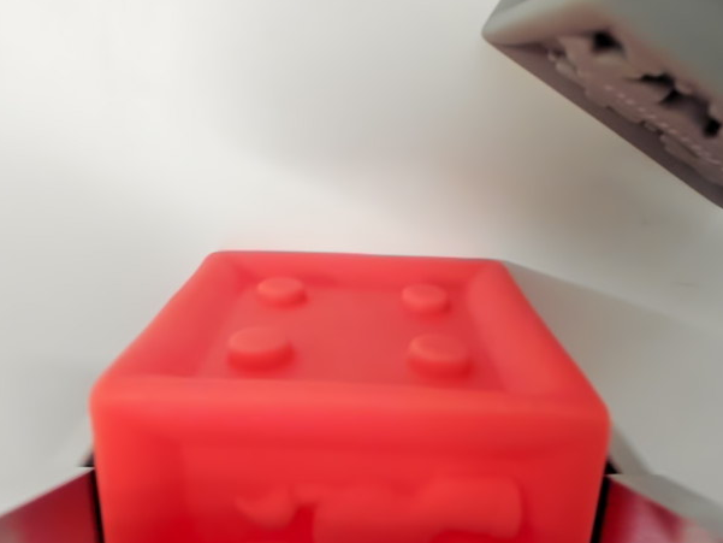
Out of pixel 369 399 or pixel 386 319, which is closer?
pixel 369 399

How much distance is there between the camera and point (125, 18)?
0.102 metres

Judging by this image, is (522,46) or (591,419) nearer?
(591,419)

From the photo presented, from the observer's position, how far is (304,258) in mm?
115

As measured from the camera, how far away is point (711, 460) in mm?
126

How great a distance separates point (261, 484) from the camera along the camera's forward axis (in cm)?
7.5

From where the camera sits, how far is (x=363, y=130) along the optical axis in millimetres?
107

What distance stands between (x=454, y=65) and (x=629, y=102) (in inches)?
1.29

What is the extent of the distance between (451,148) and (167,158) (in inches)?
1.99

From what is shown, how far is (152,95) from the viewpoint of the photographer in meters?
0.106

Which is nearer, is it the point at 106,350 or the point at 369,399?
the point at 369,399

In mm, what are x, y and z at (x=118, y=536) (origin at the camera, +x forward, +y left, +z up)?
(78, 31, -34)

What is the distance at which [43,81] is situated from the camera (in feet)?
0.345

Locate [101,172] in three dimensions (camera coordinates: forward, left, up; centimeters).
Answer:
(10.9, 4.6, 1.8)

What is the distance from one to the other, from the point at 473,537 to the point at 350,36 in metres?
0.079

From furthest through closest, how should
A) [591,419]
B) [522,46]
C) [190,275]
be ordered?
[190,275] → [522,46] → [591,419]

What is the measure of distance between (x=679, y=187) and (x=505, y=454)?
6.5 centimetres

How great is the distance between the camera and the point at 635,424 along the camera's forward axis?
0.405ft

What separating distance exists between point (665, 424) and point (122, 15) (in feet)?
0.415

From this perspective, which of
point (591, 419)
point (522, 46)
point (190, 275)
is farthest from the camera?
point (190, 275)

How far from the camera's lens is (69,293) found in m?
0.116

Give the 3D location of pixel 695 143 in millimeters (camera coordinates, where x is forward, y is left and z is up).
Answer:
(81, -44, 17)

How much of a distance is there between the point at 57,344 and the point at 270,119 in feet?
0.199
